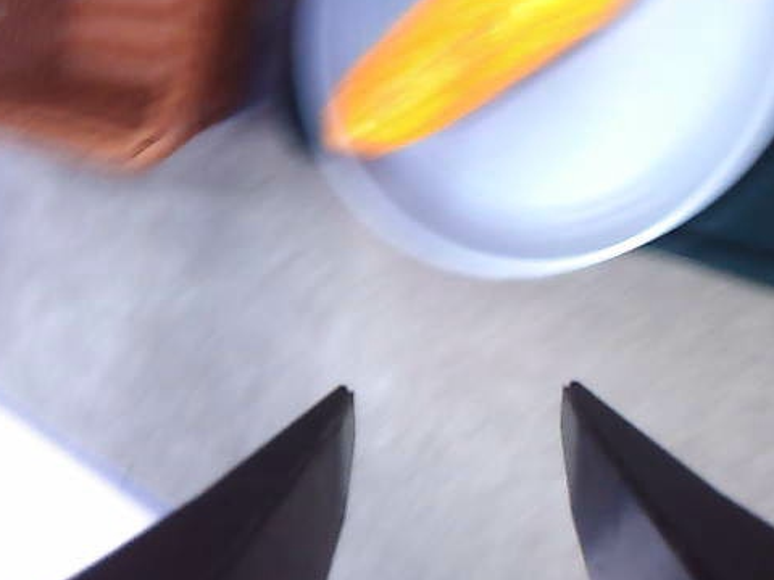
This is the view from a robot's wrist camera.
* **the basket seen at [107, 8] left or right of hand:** left
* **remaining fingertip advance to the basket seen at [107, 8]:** 13.2 in
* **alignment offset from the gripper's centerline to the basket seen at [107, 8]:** left 7.9 in / up 1.6 in
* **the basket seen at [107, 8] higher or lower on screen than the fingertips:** higher
